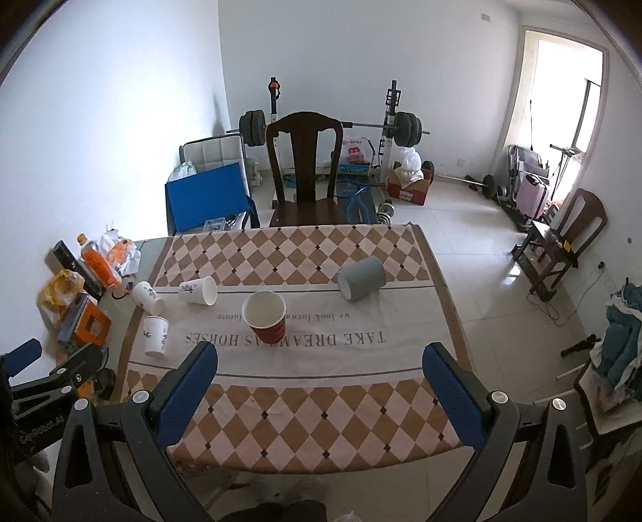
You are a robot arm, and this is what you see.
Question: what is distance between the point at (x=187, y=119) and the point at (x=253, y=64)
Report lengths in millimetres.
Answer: About 981 mm apart.

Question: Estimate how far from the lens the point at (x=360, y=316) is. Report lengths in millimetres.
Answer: It's 598 mm away.

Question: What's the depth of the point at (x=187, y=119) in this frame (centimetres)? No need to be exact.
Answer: Roughly 125 cm from the viewpoint.

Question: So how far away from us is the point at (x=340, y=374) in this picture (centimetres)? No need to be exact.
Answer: Roughly 50 cm from the viewpoint.

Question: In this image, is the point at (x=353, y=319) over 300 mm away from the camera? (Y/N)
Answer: Y

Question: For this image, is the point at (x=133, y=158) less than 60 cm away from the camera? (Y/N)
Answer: N

